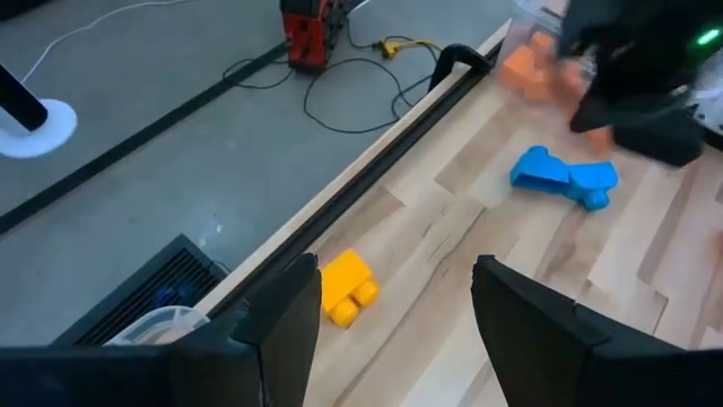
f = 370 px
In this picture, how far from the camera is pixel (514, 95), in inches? 22.3 inches
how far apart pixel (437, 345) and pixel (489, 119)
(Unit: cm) 33.4 centimeters
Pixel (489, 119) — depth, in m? 0.541 meters
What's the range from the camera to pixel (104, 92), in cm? 160.1 centimeters
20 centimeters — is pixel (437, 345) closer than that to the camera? No
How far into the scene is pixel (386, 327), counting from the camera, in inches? 15.6 inches
